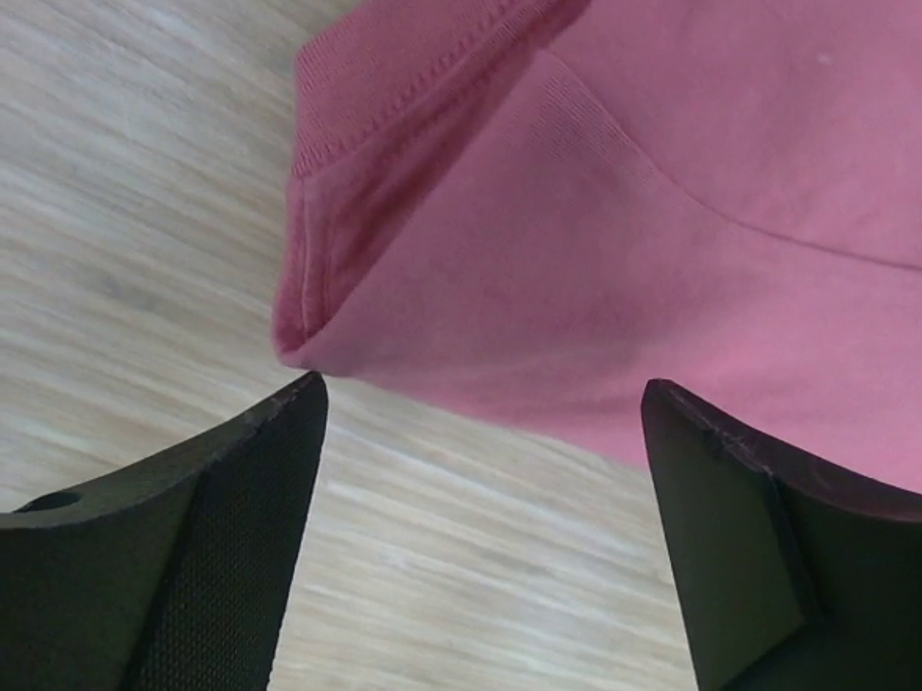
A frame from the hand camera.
The large plain salmon-pink cloth t-shirt @ (598, 166) is located 62 mm from the end effector's fingertips.
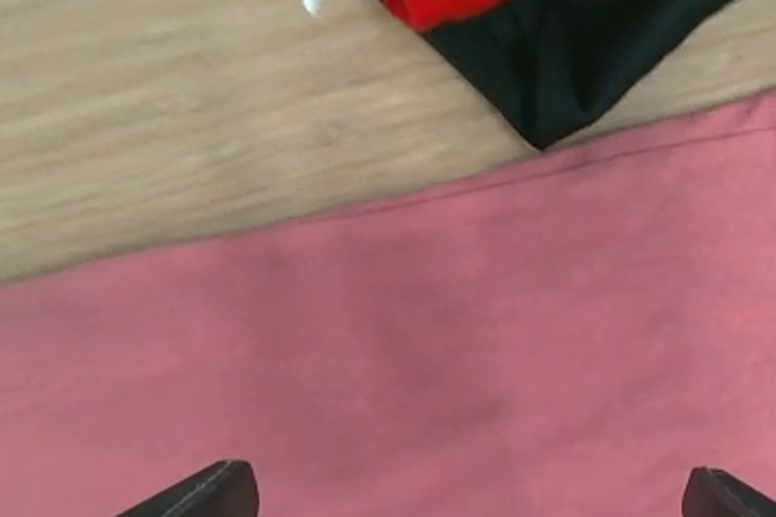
The black cloth @ (564, 50) is located 149 mm from the end effector's fingertips.
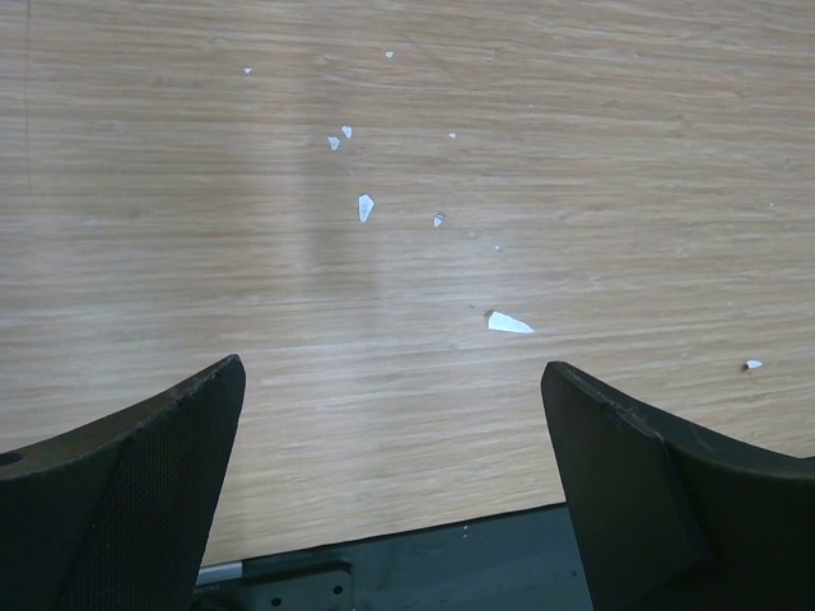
The small paper scrap @ (499, 321) is located 201 mm from the end effector's fingertips.
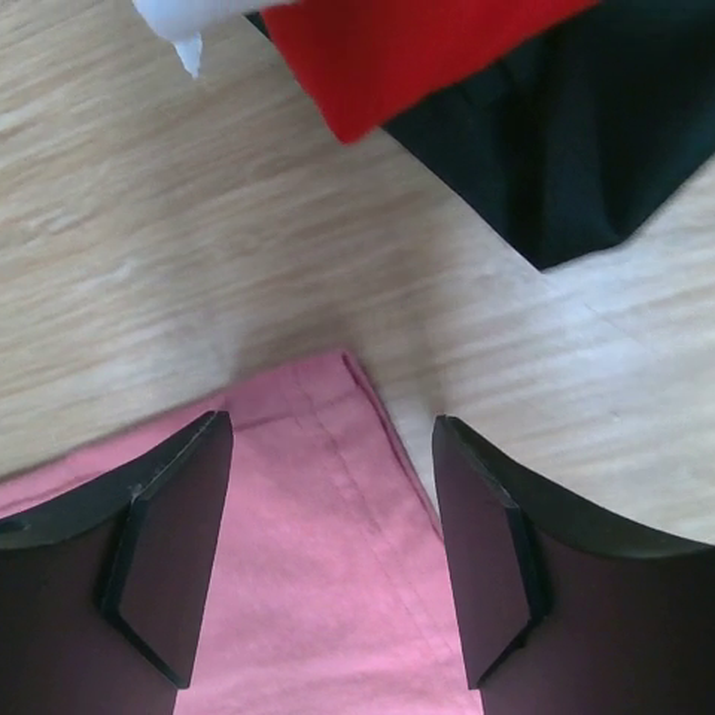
The cloth @ (331, 617) is located 76 mm from the end effector's fingertips.
